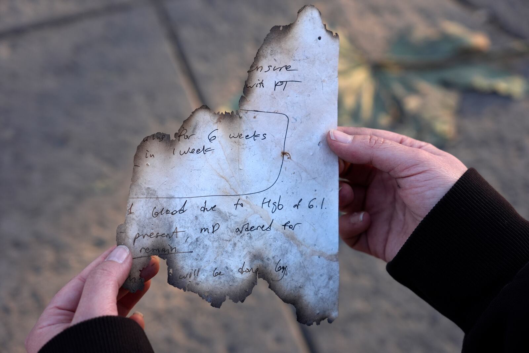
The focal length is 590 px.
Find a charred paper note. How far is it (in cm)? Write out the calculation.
Location: (249, 183)
Opposite edges: (201, 294), (318, 11)
Size in the image = sqrt((318 - 201)**2 + (294 - 11)**2) = 306 px
True size ~ 19.0 cm
Distance from the camera = focal length * true size / size in the image = 590 * 19.0 / 306 = 36.6 cm
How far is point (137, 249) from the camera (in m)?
0.353
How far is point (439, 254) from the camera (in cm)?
36.4
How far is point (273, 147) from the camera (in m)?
0.368
